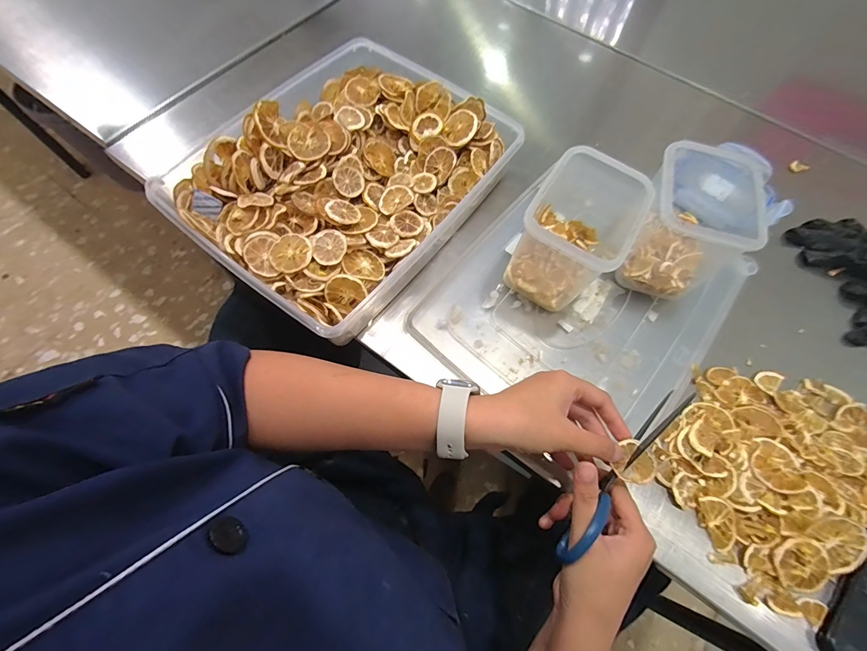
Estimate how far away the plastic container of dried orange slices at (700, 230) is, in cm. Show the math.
Opposite edges: (729, 150), (668, 299)
Real size ~ 18.1 cm
Apparent size = sqrt((729 - 668)**2 + (299 - 150)**2) = 161 px
Focal length ~ 370 px
Distance from the camera = focal length * real size / apparent size = 370 * 18.1 / 161 = 41.6 cm
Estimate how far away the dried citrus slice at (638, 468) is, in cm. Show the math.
Opposite edges: (632, 438), (632, 483)
Real size ~ 3.8 cm
Apparent size = 483 - 438 = 45 px
Distance from the camera = focal length * real size / apparent size = 370 * 3.8 / 45 = 31.2 cm
